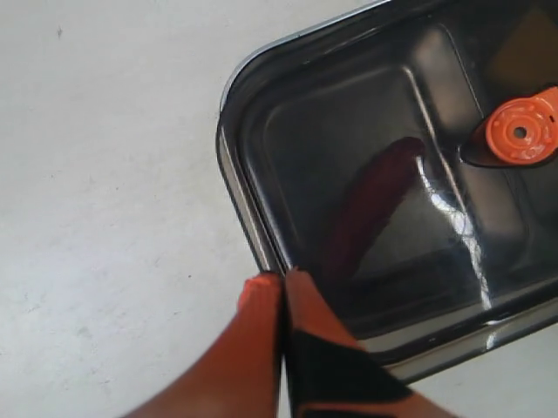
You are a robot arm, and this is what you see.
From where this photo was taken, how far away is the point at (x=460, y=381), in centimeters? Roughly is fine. 25
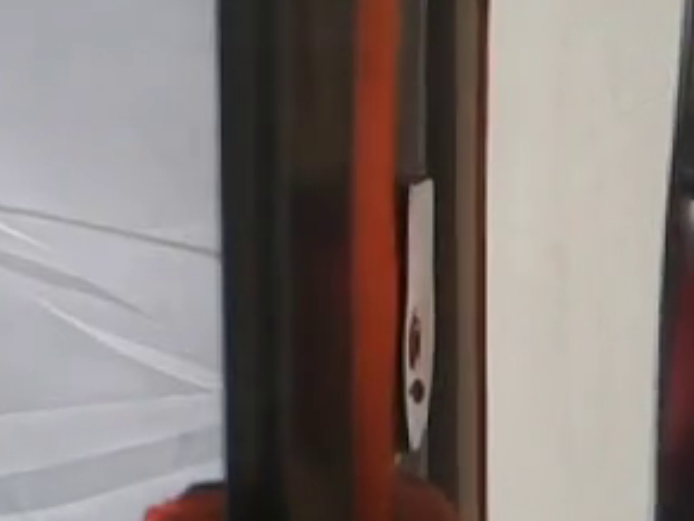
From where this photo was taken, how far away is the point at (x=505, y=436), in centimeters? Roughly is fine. 48
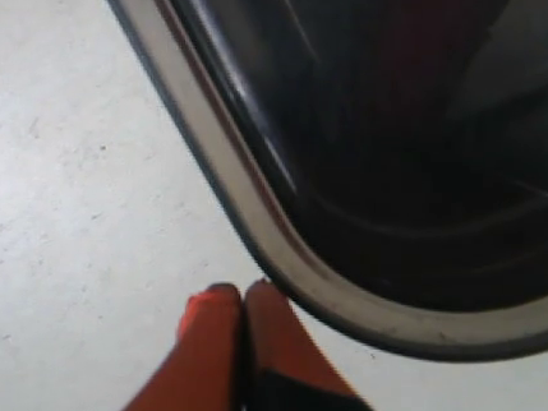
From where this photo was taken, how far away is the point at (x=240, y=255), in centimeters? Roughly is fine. 20
